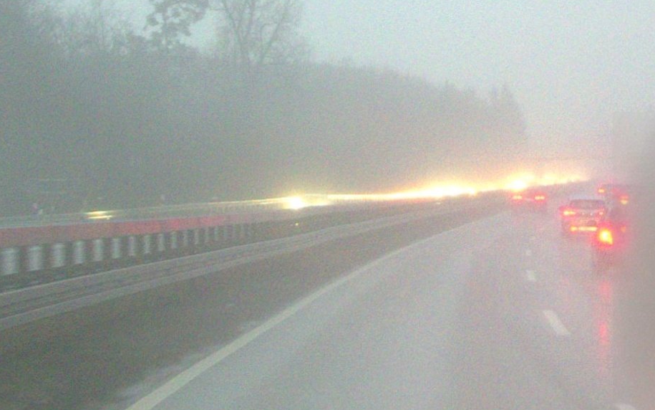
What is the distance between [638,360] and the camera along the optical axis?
2148cm

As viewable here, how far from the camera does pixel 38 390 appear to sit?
59.0 ft

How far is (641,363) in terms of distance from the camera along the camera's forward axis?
21616mm

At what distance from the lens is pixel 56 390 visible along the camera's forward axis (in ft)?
59.8
